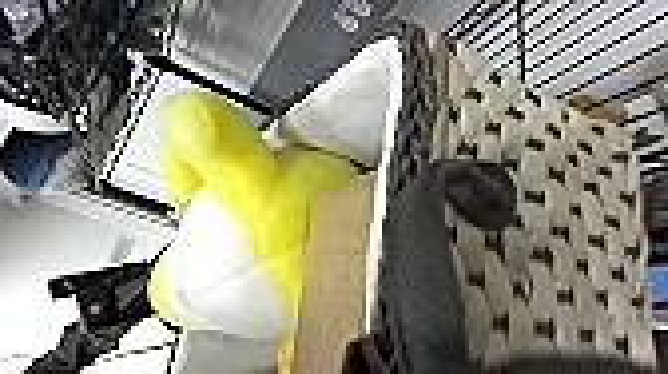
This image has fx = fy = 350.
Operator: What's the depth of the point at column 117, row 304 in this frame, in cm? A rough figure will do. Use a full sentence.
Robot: Seen from the camera, the point at column 117, row 304 lies at a depth of 42cm.
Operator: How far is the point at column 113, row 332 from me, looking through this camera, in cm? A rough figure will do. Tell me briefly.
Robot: The depth of the point at column 113, row 332 is 42cm.
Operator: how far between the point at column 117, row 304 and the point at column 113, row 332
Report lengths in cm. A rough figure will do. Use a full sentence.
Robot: The estimated distance from the point at column 113, row 332 to the point at column 117, row 304 is 3cm.
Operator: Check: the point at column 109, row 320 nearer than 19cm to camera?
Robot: nope
